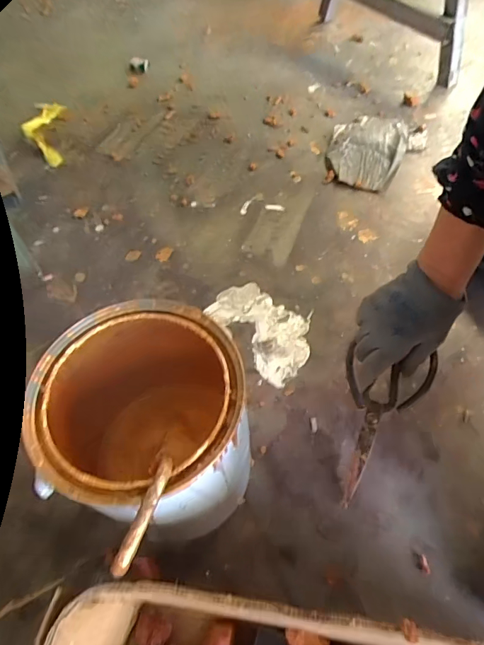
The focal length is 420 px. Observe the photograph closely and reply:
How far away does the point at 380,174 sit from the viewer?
30.50 inches

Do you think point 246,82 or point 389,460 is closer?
point 389,460

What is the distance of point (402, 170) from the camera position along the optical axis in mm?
774

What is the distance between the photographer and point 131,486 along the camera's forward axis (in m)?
0.281

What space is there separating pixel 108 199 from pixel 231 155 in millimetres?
252

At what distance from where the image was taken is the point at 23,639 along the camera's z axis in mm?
404

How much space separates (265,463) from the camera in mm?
485

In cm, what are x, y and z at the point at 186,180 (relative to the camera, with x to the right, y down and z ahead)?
(-10.5, -26.8, 78.8)

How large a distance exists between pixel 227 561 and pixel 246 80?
1.027m

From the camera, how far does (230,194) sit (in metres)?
0.770

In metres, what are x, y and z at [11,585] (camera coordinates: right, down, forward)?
(-0.240, 0.274, 0.435)

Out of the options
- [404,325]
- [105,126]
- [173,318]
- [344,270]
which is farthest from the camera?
[105,126]

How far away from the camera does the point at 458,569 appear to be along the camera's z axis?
412mm

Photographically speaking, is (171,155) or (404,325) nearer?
(404,325)

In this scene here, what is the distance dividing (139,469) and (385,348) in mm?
291

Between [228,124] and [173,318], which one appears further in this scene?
[228,124]

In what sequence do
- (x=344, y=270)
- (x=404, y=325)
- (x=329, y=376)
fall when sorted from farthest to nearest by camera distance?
1. (x=344, y=270)
2. (x=329, y=376)
3. (x=404, y=325)

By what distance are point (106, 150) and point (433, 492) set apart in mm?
846

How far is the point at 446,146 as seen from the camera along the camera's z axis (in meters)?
0.809

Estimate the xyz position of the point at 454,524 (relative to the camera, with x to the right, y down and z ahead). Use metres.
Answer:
(0.222, 0.211, 0.436)

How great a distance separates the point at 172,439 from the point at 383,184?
23.29 inches

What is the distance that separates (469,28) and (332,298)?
3.394 feet

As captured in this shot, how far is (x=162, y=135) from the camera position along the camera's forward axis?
0.893 metres
